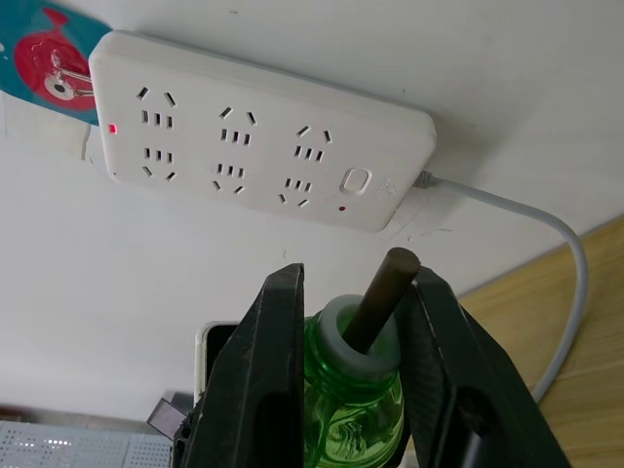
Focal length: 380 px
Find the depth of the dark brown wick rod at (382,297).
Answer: 7.4 centimeters
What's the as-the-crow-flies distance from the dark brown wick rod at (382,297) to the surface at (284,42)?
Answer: 17.1 centimeters
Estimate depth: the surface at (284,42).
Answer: 19.8 centimeters
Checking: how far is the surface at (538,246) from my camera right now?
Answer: 33.5 centimeters
